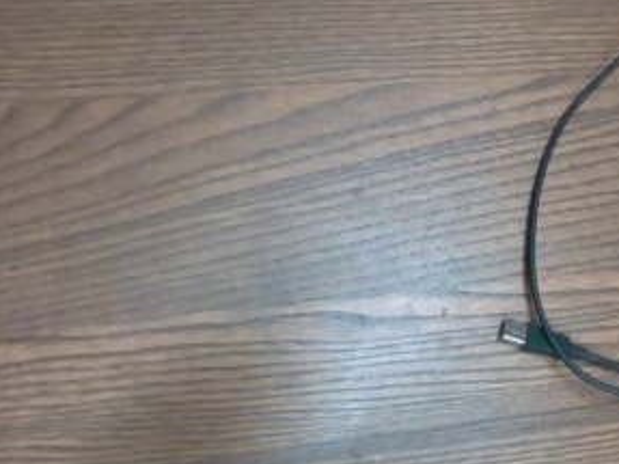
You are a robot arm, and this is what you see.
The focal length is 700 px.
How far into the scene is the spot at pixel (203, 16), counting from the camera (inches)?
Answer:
16.1
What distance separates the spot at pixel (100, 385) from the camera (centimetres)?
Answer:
36.4
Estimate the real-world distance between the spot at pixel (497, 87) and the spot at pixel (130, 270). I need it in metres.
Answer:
0.227
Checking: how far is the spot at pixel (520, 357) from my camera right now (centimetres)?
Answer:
37.1
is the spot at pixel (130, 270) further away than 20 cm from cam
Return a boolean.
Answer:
True
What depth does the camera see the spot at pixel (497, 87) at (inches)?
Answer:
15.9
